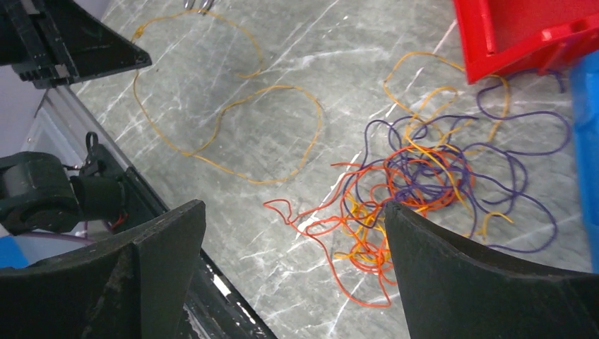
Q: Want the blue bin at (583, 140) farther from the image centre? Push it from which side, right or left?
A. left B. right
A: A. left
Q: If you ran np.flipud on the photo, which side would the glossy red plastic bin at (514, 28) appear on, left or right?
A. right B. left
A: A. right
